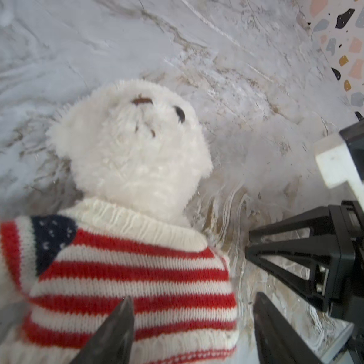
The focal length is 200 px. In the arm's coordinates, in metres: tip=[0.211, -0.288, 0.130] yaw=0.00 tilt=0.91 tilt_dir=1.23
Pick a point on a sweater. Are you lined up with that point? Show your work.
Sweater: pixel (127, 268)
Where the gripper would land if it went straight down: (167, 302)
Offset right in the picture: about -0.026 m
Offset up in the picture: about 0.019 m
Picture right, in the arm's axes = (cos(yaw), sin(yaw)) = (cos(0.00), sin(0.00)) = (1.000, 0.000)
Picture up, in the arm's axes = (-sin(yaw), cos(yaw)) = (0.000, 1.000)
Move = offset right * picture right + offset up * picture up = -0.026 * (1.000, 0.000) + 0.019 * (0.000, 1.000) = (-0.026, 0.019) m
New position = tip + move = (0.211, -0.288) + (-0.026, 0.019) = (0.185, -0.269) m
Length of the move = sqrt((-0.026)^2 + 0.019^2) = 0.032 m
Lined up (within 0.02 m)? 0.032 >= 0.02, so no
